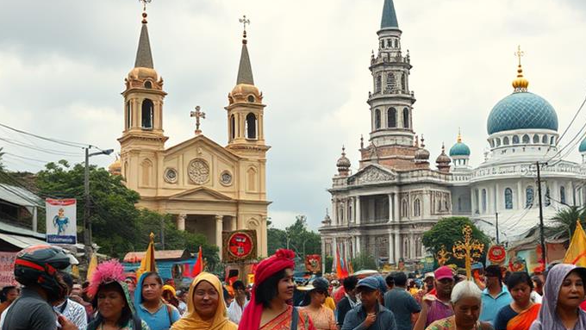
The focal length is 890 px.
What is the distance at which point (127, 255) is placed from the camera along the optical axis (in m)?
33.7

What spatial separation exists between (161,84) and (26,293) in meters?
75.4

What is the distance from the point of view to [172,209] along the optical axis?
3003 inches

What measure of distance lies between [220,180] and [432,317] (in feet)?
234

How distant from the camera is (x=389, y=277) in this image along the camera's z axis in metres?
11.3

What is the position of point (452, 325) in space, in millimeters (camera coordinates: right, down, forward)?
(968, 971, 5299)

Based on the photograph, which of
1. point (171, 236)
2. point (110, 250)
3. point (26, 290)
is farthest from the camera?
point (171, 236)

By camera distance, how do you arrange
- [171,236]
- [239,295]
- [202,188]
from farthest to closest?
[202,188] > [171,236] > [239,295]

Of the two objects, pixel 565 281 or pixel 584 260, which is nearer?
pixel 565 281

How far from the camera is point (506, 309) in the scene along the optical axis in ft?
20.6

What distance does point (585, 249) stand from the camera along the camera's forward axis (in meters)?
8.33

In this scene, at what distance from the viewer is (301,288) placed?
995 cm

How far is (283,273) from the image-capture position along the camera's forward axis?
5038 millimetres

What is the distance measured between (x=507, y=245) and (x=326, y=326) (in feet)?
185

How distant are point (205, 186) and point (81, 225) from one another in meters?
30.3

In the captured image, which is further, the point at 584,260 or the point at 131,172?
the point at 131,172

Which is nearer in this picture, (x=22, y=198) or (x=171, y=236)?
(x=22, y=198)

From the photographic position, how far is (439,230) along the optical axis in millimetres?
76616

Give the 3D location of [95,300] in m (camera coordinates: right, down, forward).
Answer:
(-1.12, 0.77, 5.07)

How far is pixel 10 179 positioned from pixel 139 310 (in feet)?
102

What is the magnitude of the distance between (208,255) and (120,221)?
20219 mm

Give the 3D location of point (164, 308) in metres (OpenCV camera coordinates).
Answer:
(-1.01, 1.13, 6.98)

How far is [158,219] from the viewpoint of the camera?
63.7 m
